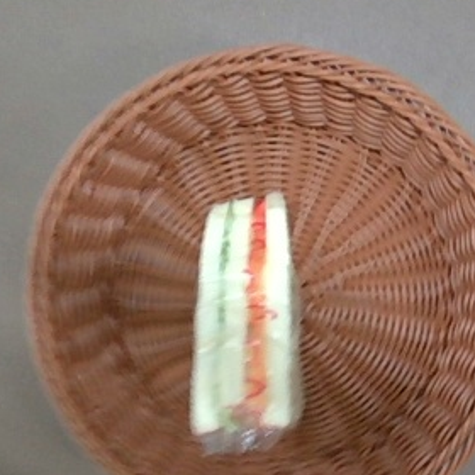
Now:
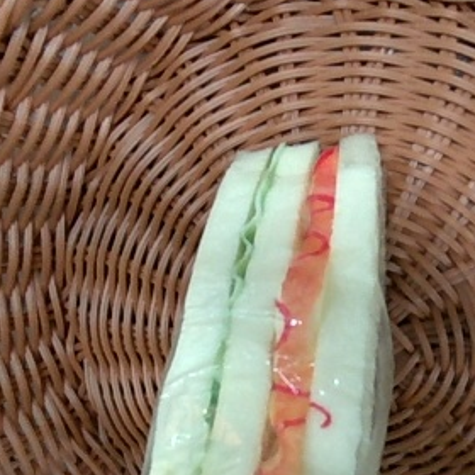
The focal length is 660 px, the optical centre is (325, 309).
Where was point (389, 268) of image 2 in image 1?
[294, 258]
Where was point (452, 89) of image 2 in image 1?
[317, 167]
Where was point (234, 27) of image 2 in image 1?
[204, 141]
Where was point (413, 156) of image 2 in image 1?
[301, 201]
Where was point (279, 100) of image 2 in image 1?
[230, 177]
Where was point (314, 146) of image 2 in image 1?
[252, 199]
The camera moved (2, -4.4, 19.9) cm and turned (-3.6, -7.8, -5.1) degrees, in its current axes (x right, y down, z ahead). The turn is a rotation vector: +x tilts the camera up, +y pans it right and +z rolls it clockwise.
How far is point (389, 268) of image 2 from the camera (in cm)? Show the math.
In image 1: (294, 258)
Lens distortion: small
With the camera's turn undone = (294, 258) rotated by (3.6, 7.8, 5.1) degrees = (391, 217)
Shift in y = 217 − 268 = -51 px
Pixels from centre = 217 − 309 = -92 px
Depth = (focal length × move down − pixels from centre × move ahead) / shift = (660 × (-4.4) − (-92) × 19.9) / (-51) = (-2904 − (-1830.8)) / (-51) = -1073.2 / (-51) = 21.0 cm
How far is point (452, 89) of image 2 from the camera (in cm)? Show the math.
In image 1: (317, 167)
Lens distortion: small
With the camera's turn undone = (317, 167) rotated by (3.6, 7.8, 5.1) degrees = (423, 125)
Shift in y = 125 − 89 = 36 px
Pixels from centre = 125 − 309 = -184 px
Depth = (focal length × move down − pixels from centre × move ahead) / shift = (660 × (-4.4) − (-184) × 19.9) / 36 = (-2904 − (-3661.6)) / 36 = 757.6 / 36 = 21.0 cm
